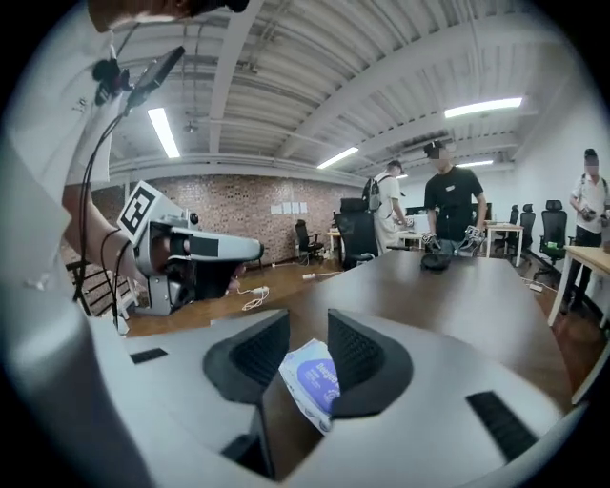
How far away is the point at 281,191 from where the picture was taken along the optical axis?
150.04 inches

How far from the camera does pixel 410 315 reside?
0.31 meters

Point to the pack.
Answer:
(312, 381)

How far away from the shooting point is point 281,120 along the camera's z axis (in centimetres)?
220.6

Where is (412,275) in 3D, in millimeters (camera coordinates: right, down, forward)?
(463, 158, 536)

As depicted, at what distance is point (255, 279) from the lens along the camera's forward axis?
2869 mm

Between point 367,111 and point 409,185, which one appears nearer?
point 367,111

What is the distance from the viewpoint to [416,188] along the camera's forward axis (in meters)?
4.30

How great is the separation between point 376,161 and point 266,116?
11.398 ft

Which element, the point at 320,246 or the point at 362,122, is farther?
the point at 320,246

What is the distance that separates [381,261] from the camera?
78.5 cm

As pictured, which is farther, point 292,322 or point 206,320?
point 206,320

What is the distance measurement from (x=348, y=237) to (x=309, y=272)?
1.91m

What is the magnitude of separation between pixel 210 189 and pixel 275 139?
6.113ft

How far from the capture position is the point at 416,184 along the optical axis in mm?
4247

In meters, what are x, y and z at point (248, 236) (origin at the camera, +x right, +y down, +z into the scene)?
(-1.425, -0.072, 3.388)

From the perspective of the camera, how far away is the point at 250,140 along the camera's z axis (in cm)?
271.0

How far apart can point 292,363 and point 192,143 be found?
3.84 meters
